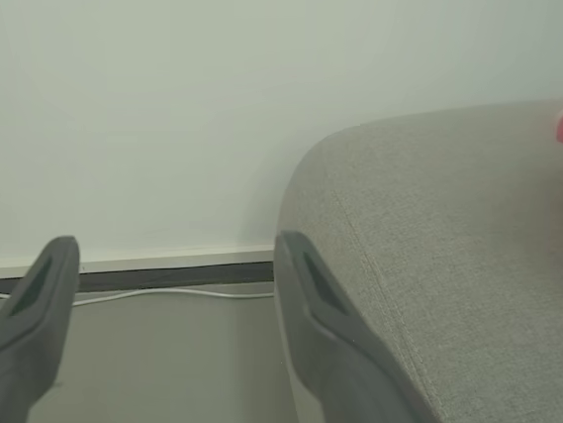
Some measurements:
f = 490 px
In this photo, of the surface at (194, 251) and the seat located at (488, 283), the one closer to the camera is the seat located at (488, 283).
The surface at (100, 6) lies at roughly 55.8 cm from the camera.
The actual distance between the seat located at (488, 283) and the surface at (195, 289) is close to 57.9 cm.
Of the surface at (560, 39) and the surface at (250, 290), the one sitting further away is the surface at (250, 290).
Going straight from the surface at (194, 251) to the surface at (250, 290) covers 11.7 cm.
The camera sees the surface at (520, 343) at a depth of 28.0 cm.
The surface at (100, 6) lies at a distance from the surface at (267, 417) of about 55.7 cm.
